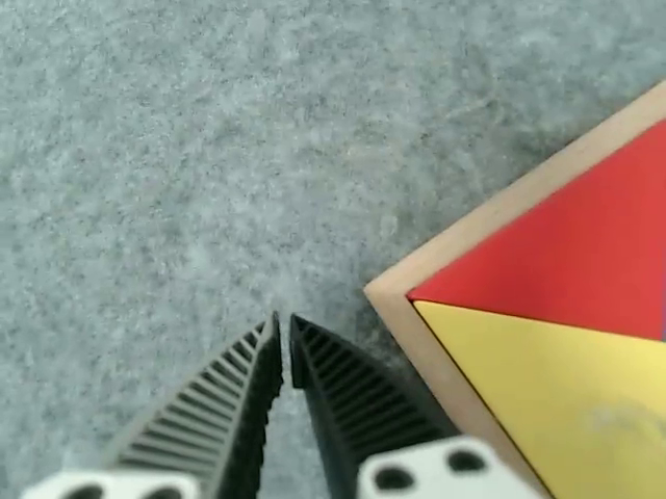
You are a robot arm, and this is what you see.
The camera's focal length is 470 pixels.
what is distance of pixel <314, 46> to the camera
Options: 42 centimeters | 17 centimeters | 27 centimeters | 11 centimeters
17 centimeters
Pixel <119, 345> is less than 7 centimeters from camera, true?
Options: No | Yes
No
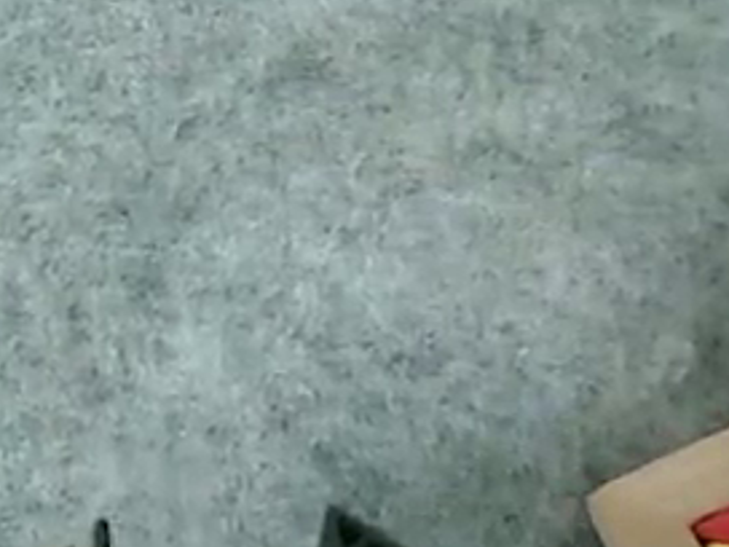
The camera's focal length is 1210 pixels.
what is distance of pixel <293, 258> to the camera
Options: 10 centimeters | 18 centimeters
18 centimeters
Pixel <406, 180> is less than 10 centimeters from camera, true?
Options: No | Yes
No
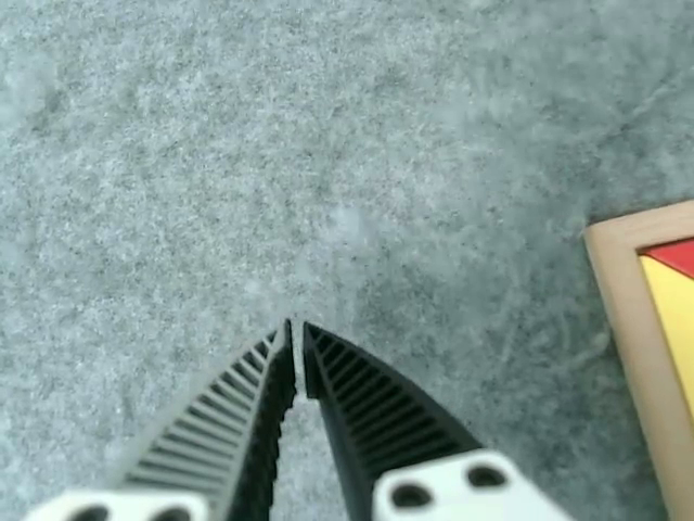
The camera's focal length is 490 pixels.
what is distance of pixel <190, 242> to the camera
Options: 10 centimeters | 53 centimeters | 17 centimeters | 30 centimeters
17 centimeters
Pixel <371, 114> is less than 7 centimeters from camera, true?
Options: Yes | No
No
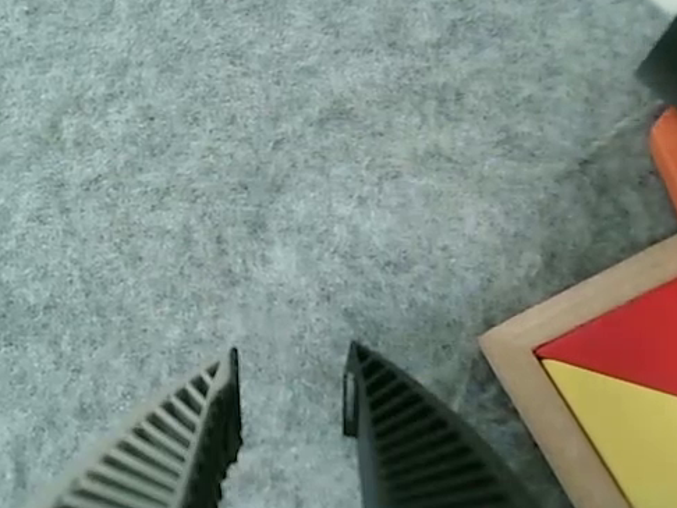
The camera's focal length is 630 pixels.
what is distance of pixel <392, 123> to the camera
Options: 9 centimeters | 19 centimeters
19 centimeters
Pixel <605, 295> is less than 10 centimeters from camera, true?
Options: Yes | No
No
